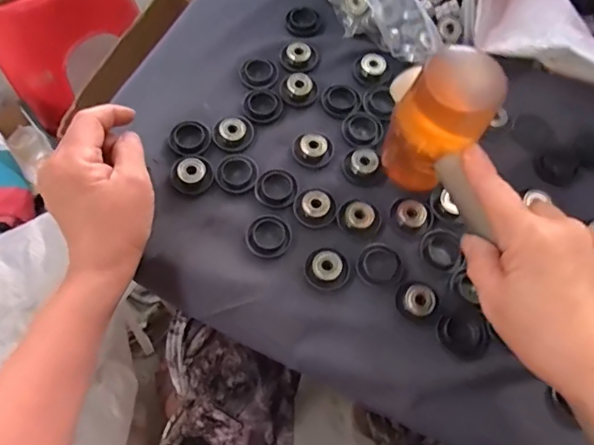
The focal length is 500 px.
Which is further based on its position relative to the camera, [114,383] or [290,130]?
[114,383]

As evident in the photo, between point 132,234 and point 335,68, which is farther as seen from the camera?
point 335,68

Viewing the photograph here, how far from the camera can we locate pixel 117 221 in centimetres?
33.3

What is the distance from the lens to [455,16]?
0.450m

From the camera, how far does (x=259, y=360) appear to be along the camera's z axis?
0.420 m

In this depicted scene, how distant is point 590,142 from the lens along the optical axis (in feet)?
1.407

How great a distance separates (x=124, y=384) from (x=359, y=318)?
397 millimetres

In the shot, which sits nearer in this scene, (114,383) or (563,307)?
(563,307)

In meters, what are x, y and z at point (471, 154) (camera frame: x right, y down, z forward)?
(0.110, -0.043, 0.321)

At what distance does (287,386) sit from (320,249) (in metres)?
0.143

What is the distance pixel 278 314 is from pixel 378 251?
86 millimetres

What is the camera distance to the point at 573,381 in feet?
0.815

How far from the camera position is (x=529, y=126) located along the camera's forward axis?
430 millimetres

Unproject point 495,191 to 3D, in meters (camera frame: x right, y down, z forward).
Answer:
(0.114, -0.018, 0.292)

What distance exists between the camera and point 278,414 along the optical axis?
453 mm

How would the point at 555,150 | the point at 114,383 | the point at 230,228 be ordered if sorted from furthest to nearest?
1. the point at 114,383
2. the point at 555,150
3. the point at 230,228

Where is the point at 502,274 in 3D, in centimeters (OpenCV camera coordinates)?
(11.1, 2.8, 27.6)

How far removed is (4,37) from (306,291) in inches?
30.81

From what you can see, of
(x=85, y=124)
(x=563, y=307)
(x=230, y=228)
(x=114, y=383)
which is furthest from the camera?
(x=114, y=383)

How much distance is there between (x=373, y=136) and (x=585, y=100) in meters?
0.192

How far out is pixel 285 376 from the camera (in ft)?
1.442

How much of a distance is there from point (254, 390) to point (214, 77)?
10.76 inches

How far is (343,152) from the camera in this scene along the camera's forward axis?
0.415 metres
